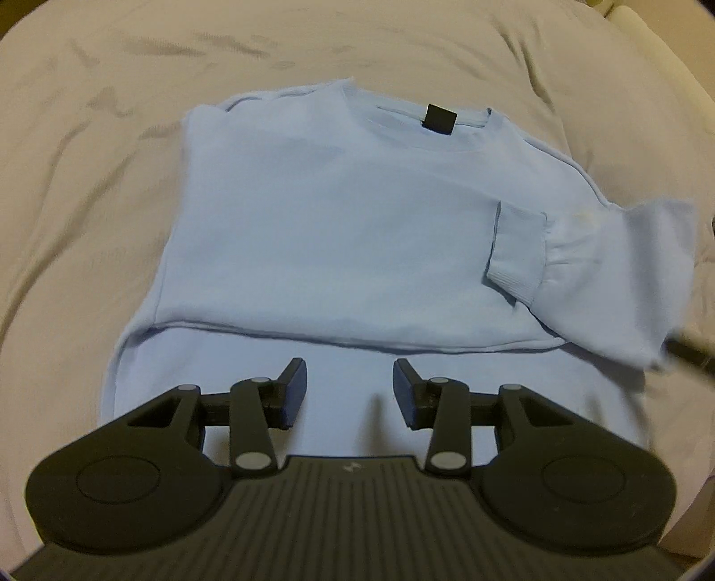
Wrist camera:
The light blue sweatshirt located at (340, 233) is how far from the camera, in millimetres? Answer in a sentence.
I'd say 231 millimeters.
Judging from the image, how far is the spot at (184, 161) from the spot at (255, 141), in millimetres? Tell me briefly.
approx 64 millimeters
Estimate, in the real 3D scene, the distance from the beige bedspread located at (90, 148) to the light blue sweatshirt located at (340, 233). Give it in millimetres. Tell me briefly.
Close to 266 millimeters.
need distance the spot at (438, 188) to the spot at (113, 190)
Give it in millimetres. Answer in a sentence.
That's roughly 279 millimeters.
Distance of the beige bedspread located at (90, 148) from the lens, in millimetres? Answer in a sentence.
Its depth is about 232 millimeters.
